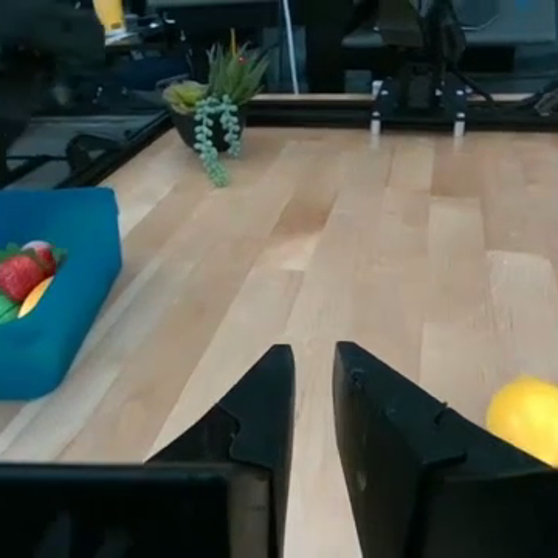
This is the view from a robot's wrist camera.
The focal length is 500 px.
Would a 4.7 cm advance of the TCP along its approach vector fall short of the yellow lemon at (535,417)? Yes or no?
yes
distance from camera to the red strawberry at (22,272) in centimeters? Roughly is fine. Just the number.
36
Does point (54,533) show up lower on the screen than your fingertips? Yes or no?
yes
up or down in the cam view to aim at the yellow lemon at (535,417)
down
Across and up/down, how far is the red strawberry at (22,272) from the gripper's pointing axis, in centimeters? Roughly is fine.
left 18 and down 6
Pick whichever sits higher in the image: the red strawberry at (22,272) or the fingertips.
the red strawberry at (22,272)
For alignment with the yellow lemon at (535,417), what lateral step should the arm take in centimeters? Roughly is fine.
right 12
